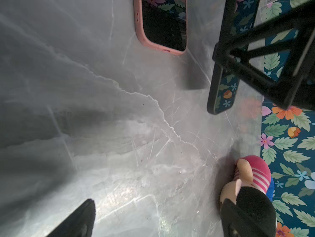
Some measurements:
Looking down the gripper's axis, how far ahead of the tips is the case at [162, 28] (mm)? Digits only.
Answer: 120
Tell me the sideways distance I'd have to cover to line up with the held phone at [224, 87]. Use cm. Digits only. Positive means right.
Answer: +8.9
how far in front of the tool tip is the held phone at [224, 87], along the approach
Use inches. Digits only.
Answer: 4.9
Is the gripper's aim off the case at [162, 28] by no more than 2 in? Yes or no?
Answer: No
